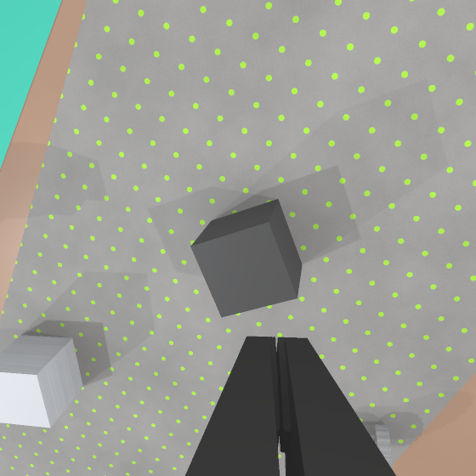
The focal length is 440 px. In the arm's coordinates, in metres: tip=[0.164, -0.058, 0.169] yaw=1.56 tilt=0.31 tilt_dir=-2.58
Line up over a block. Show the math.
Block: at (37, 380)
Going straight down, the gripper lands at: (302, 208)
Offset right in the picture ≈ -0.163 m
Offset up in the picture ≈ -0.119 m
Picture right, in the arm's axes = (cos(yaw), sin(yaw)) = (cos(1.56), sin(1.56)) = (0.011, 1.000)
Picture up, in the arm's axes = (-sin(yaw), cos(yaw)) = (-1.000, 0.011)
Move = offset right * picture right + offset up * picture up = -0.163 * (0.011, 1.000) + (-0.119) * (-1.000, 0.011) = (0.117, -0.164) m
New position = tip + move = (0.164, -0.058) + (0.117, -0.164) = (0.281, -0.222) m
Distance to move = sqrt(0.117^2 + (-0.164)^2) = 0.201 m
Lined up before the move (within 0.02 m)? 0.201 >= 0.02, so no
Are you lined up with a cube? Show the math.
Cube: at (249, 259)
Going straight down, the gripper lands at: (302, 208)
Offset right in the picture ≈ -0.024 m
Offset up in the picture ≈ -0.016 m
Picture right, in the arm's axes = (cos(yaw), sin(yaw)) = (cos(1.56), sin(1.56)) = (0.011, 1.000)
Picture up, in the arm's axes = (-sin(yaw), cos(yaw)) = (-1.000, 0.011)
Move = offset right * picture right + offset up * picture up = -0.024 * (0.011, 1.000) + (-0.016) * (-1.000, 0.011) = (0.016, -0.024) m
New position = tip + move = (0.164, -0.058) + (0.016, -0.024) = (0.180, -0.082) m
Distance to move = sqrt(0.016^2 + (-0.024)^2) = 0.029 m
Lined up (within 0.02 m)? 0.029 >= 0.02, so no
